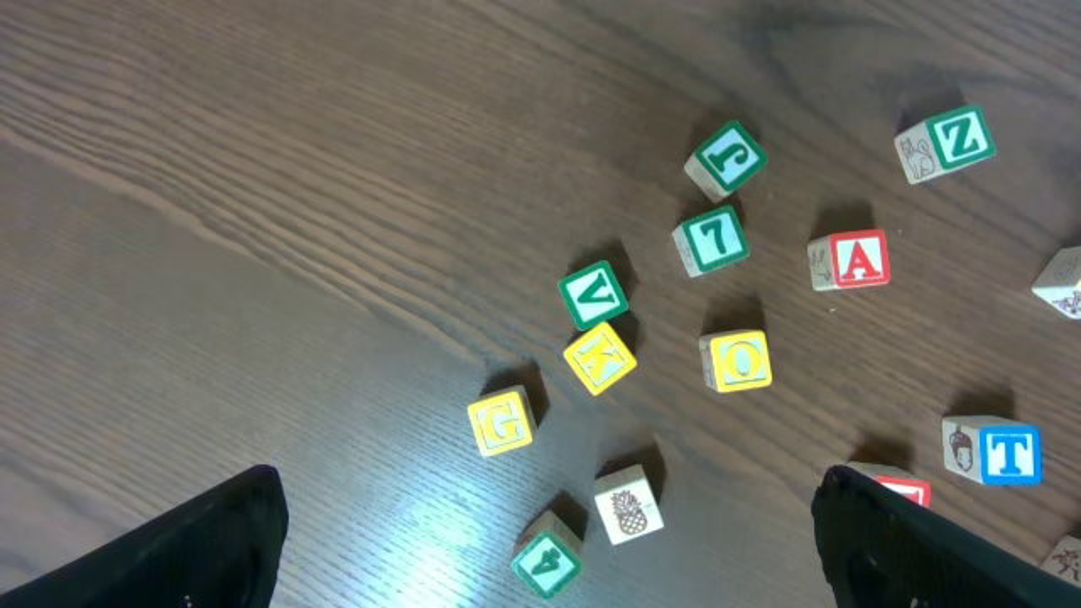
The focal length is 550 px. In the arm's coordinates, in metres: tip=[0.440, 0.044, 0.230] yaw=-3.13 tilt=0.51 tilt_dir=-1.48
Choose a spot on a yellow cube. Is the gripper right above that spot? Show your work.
Yellow cube: pixel (602, 362)
Going straight down, the gripper lands at: (558, 380)
Offset right in the image ~ 0.024 m
Offset up in the image ~ 0.013 m
Image right, in the arm's axes = (cos(yaw), sin(yaw)) = (cos(-3.13), sin(-3.13)) = (-1.000, -0.012)
Image up, in the arm's axes = (-sin(yaw), cos(yaw)) = (0.012, -1.000)
Move = offset right * image right + offset up * image up = 0.024 * (-1.000, -0.012) + 0.013 * (0.012, -1.000) = (-0.024, -0.013) m
New position = tip + move = (0.440, 0.044) + (-0.024, -0.013) = (0.416, 0.031) m
Length of the move = sqrt((-0.024)**2 + (-0.013)**2) = 0.027 m
Lined up (within 0.02 m)? 0.027 >= 0.02, so no
